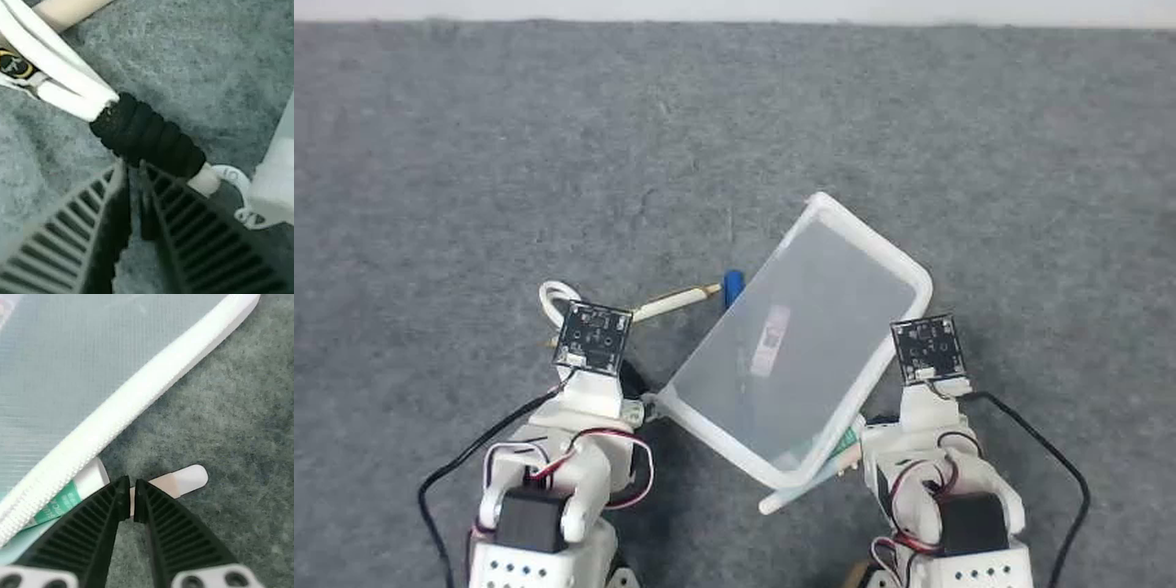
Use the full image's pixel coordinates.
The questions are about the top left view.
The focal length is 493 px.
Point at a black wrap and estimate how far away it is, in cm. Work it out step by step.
Pixel: (150, 137)
Edge pixels: (103, 111), (197, 174)
Size in the image = sqrt((197 - 103)^2 + (174 - 111)^2) = 113 px
True size: about 3.5 cm
Depth = focal length * true size / size in the image = 493 * 3.5 / 113 = 15.3 cm
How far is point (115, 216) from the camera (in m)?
0.117
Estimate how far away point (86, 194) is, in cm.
11.9
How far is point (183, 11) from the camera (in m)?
0.190
